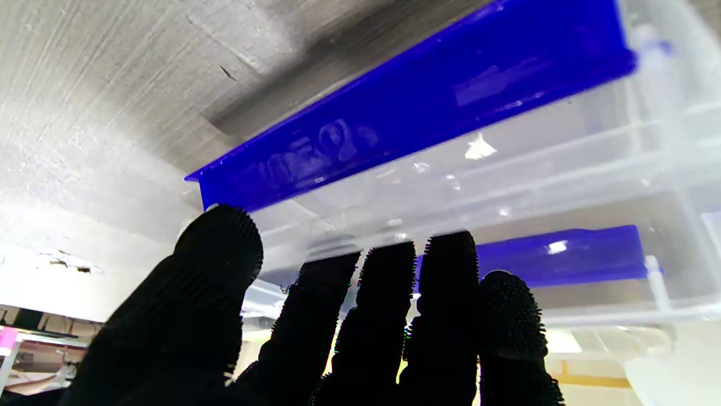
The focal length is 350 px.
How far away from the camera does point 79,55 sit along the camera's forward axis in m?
0.128

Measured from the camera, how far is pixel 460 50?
87mm

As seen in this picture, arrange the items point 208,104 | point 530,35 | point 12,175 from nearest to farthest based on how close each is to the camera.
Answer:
point 530,35 < point 208,104 < point 12,175

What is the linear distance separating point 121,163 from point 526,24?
0.683ft

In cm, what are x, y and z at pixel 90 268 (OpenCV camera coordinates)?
(-34.3, 8.2, 41.5)

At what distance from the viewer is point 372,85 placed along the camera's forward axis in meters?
0.097

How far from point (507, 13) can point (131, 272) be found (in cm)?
48.5

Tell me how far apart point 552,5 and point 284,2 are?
72 millimetres

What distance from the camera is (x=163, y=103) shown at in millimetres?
150

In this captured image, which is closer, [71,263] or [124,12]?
[124,12]

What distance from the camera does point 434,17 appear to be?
112mm

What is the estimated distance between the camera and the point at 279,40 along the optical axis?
121mm

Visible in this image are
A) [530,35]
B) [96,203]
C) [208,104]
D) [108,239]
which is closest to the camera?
[530,35]

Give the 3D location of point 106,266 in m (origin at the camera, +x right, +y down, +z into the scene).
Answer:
(-0.311, 0.078, 0.403)

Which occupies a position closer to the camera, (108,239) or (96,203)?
(96,203)

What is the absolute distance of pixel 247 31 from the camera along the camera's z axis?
0.118 meters

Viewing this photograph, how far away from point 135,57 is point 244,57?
4.2cm

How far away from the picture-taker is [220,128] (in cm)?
16.3

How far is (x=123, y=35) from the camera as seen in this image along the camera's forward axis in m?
0.120

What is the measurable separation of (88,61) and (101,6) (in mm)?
30

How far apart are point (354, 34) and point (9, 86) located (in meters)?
0.153

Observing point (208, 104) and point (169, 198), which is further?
point (169, 198)

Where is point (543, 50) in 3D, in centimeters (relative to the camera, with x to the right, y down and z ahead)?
(3.9, -3.3, 8.1)
